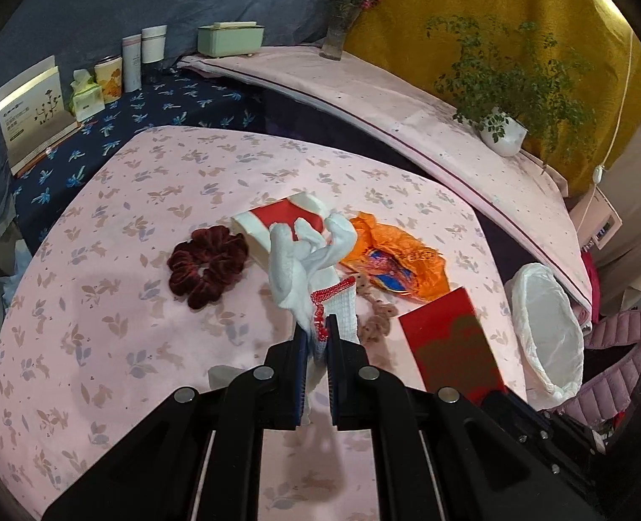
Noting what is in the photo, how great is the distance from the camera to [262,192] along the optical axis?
32.0 cm

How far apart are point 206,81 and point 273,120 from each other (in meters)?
0.264

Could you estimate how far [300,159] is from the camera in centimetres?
38.2

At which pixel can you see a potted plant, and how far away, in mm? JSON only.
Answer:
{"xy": [505, 129], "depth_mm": 576}

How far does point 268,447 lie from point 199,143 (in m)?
0.433

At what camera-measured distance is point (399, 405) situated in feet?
0.210

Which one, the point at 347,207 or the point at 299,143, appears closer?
the point at 347,207

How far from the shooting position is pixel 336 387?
0.078 m

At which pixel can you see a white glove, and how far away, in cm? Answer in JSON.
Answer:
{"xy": [311, 255], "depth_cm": 13.3}

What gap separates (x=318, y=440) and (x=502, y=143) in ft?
2.918

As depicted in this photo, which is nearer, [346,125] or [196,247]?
[196,247]

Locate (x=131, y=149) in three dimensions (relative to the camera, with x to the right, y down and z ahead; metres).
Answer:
(-0.333, -0.195, 0.335)

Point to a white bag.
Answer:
(547,331)

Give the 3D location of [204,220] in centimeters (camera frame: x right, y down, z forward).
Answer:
(-13.5, -4.7, 27.7)

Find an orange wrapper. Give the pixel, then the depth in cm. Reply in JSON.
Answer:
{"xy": [400, 260], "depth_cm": 29.2}

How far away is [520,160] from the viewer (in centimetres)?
73.8

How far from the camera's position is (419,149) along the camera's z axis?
45.5 centimetres

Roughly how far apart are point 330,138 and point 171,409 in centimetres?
68.2

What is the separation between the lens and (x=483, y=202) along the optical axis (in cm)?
43.4

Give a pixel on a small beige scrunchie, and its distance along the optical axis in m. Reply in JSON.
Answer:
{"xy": [377, 319], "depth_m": 0.254}

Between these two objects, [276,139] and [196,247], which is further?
[276,139]

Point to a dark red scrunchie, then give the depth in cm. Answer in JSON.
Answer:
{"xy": [208, 264], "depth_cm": 22.2}

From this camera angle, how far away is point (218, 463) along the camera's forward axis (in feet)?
0.141
